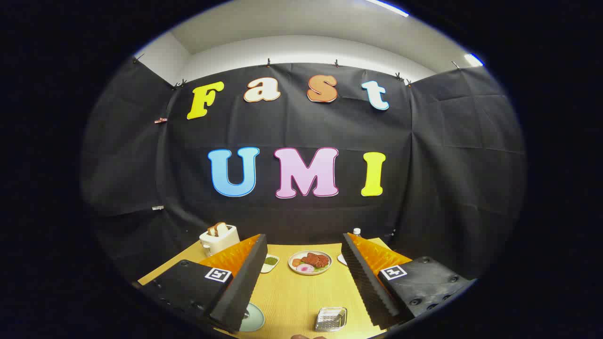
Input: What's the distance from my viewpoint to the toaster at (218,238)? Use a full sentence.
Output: Along the camera's viewing axis, the toaster at (218,238) is 58.9 centimeters out.
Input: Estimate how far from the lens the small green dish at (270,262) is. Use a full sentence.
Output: The small green dish at (270,262) is at a depth of 62.6 centimeters.
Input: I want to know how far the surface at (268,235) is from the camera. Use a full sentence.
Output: Seen from the camera, the surface at (268,235) lies at a depth of 90.4 centimeters.
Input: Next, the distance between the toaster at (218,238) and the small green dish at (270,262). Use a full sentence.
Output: distance from the toaster at (218,238) to the small green dish at (270,262) is roughly 28.0 centimeters
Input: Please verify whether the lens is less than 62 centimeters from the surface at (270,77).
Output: no
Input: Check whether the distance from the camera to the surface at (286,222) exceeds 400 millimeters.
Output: yes
